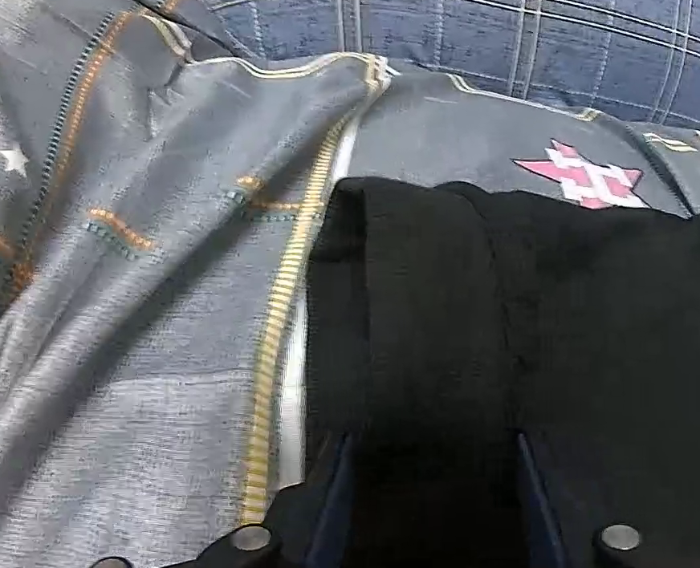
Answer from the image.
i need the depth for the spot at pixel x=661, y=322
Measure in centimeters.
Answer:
16.2 cm
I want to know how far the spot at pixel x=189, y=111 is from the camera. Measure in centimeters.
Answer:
27.5 cm
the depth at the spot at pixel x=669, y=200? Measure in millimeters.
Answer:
275 mm
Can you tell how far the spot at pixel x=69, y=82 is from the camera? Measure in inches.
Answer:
9.2 in
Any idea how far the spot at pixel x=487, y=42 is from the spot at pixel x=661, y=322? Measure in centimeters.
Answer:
31.0 cm
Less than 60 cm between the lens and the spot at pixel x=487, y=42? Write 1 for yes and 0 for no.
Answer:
1
